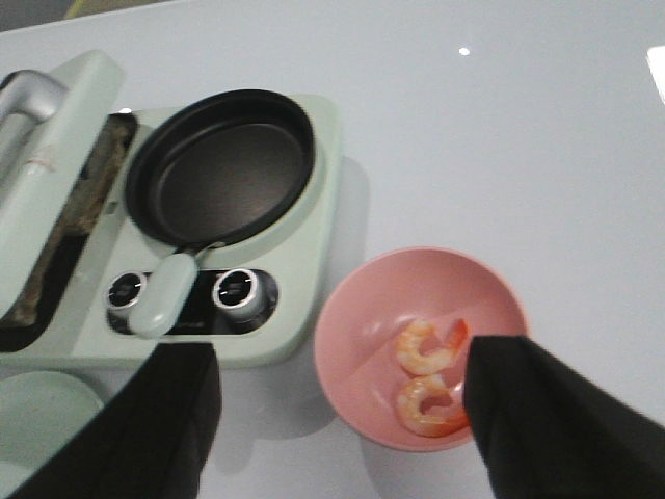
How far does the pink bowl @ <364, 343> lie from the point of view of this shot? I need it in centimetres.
Close to 36.5cm.
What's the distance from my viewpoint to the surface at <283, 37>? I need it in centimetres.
Estimated at 63.4cm.
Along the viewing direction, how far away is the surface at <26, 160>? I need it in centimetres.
38.3cm.
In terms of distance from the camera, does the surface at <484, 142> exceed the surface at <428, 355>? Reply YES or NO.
YES
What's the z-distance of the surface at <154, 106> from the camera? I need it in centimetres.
Estimated at 61.0cm.
